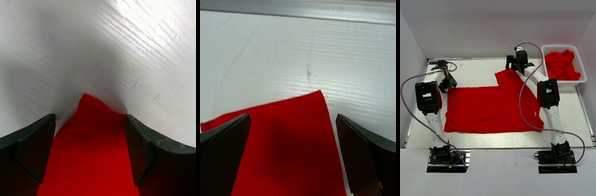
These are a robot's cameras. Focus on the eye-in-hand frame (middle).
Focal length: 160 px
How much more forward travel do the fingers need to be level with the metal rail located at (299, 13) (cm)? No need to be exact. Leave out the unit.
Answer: 12
